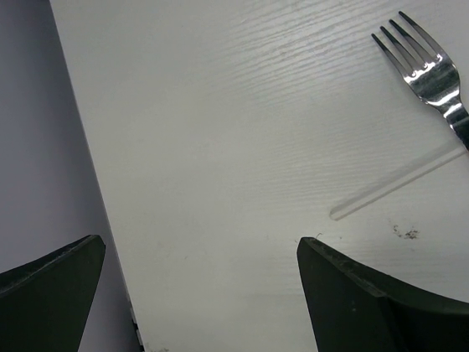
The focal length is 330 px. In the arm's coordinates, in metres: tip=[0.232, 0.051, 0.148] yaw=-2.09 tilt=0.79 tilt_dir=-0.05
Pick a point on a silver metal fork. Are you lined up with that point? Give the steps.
Silver metal fork: pixel (431, 75)
Where the gripper would land if lowered vertically: (275, 197)
Error right in the picture ~ 0.102 m
Error up in the picture ~ 0.088 m
Picture right, in the arm's axes = (cos(yaw), sin(yaw)) = (cos(-2.09), sin(-2.09)) = (-0.496, -0.868)
Picture up, in the arm's axes = (-sin(yaw), cos(yaw)) = (0.868, -0.496)
Move = error right * picture right + error up * picture up = 0.102 * (-0.496, -0.868) + 0.088 * (0.868, -0.496) = (0.026, -0.132) m
New position = tip + move = (0.232, 0.051) + (0.026, -0.132) = (0.258, -0.081) m
Distance to move = sqrt(0.026**2 + (-0.132)**2) = 0.135 m
Lined up (within 0.02 m)? 0.135 >= 0.02, so no
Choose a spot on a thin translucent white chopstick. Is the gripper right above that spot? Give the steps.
Thin translucent white chopstick: pixel (394, 187)
Where the gripper would land if lowered vertically: (275, 197)
Error right in the picture ~ 0.089 m
Error up in the picture ~ 0.014 m
Picture right, in the arm's axes = (cos(yaw), sin(yaw)) = (cos(-2.09), sin(-2.09)) = (-0.496, -0.868)
Picture up, in the arm's axes = (-sin(yaw), cos(yaw)) = (0.868, -0.496)
Move = error right * picture right + error up * picture up = 0.089 * (-0.496, -0.868) + 0.014 * (0.868, -0.496) = (-0.032, -0.084) m
New position = tip + move = (0.232, 0.051) + (-0.032, -0.084) = (0.200, -0.033) m
Distance to move = sqrt((-0.032)**2 + (-0.084)**2) = 0.090 m
Lined up (within 0.02 m)? 0.090 >= 0.02, so no
